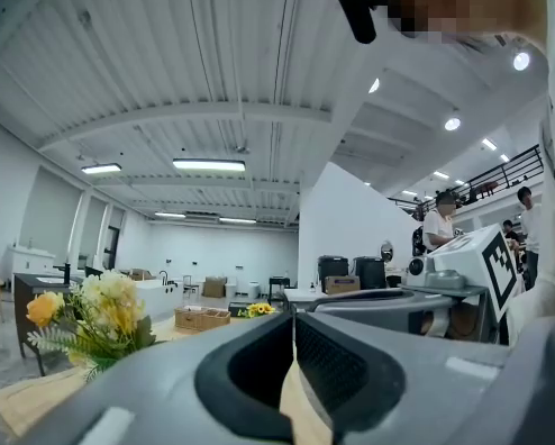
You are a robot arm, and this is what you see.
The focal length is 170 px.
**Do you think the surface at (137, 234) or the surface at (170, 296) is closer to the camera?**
The surface at (170, 296).

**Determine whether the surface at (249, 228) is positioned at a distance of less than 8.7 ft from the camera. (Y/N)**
N.

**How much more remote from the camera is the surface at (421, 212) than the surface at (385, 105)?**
4.8 ft.

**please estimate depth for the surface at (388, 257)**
12.2 ft.

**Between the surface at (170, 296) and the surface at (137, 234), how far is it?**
9.7 ft.

